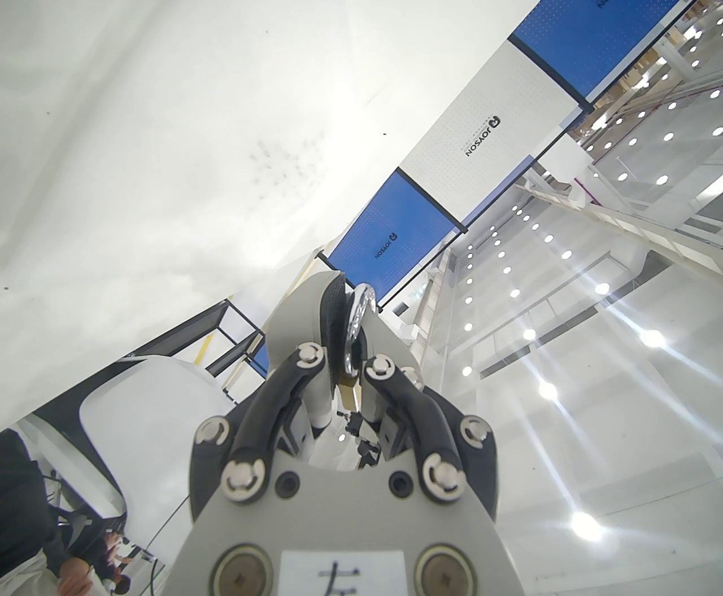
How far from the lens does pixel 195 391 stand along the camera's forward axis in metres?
0.471

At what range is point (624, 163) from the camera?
7.726 m

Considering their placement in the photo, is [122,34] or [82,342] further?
[82,342]

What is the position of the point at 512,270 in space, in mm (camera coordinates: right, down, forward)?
(5818, -1067, 9620)

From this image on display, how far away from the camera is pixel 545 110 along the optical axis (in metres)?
2.265

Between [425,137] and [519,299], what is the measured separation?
805.0 centimetres

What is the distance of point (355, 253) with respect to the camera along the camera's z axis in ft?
12.508

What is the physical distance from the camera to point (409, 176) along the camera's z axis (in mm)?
3092

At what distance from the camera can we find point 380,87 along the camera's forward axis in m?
0.245

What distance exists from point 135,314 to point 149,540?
0.361 meters

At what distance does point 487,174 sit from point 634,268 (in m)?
8.093

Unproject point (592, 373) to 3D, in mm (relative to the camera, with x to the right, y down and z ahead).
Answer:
(6363, 1929, 6792)

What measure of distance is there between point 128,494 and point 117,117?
470mm

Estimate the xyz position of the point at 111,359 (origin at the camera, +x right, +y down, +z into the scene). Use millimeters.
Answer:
(-230, 57, 248)

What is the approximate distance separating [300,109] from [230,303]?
267.5 centimetres

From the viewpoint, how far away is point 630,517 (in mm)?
4690

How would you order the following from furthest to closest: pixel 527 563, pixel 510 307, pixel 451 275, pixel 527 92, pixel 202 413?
pixel 451 275 > pixel 510 307 > pixel 527 563 > pixel 527 92 > pixel 202 413

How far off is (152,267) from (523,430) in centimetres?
927.4

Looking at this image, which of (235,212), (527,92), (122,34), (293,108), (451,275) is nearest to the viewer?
(122,34)

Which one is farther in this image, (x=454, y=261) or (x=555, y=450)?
(x=454, y=261)

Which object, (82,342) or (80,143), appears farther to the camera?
(82,342)

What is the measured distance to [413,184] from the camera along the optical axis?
3.101m

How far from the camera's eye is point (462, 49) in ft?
1.053
